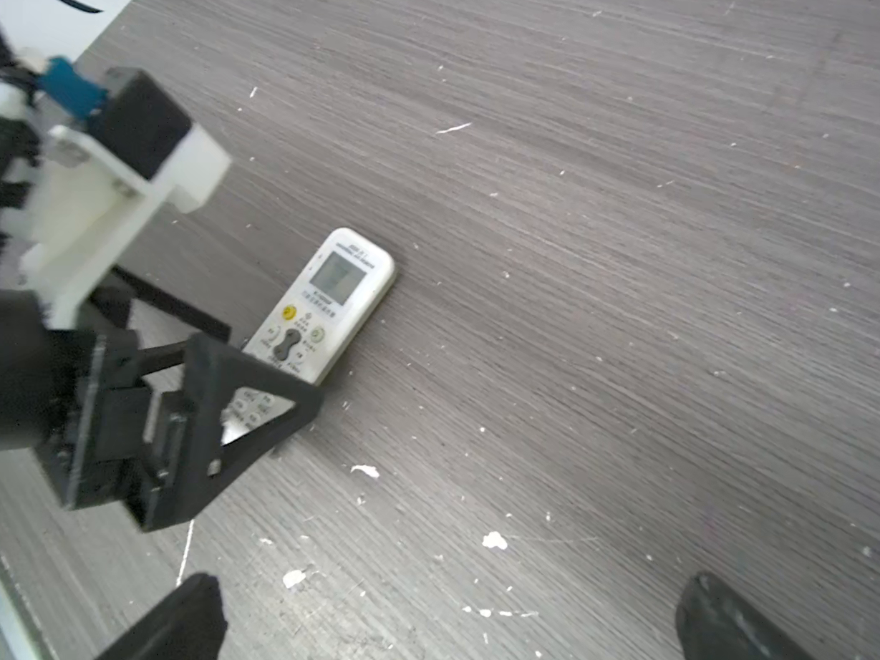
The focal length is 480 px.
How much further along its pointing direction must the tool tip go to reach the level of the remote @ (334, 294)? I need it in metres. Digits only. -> 0.193
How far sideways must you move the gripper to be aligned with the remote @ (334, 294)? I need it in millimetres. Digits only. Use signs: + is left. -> 66
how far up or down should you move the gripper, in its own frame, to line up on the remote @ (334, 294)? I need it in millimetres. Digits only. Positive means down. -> 24
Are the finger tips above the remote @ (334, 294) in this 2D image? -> no
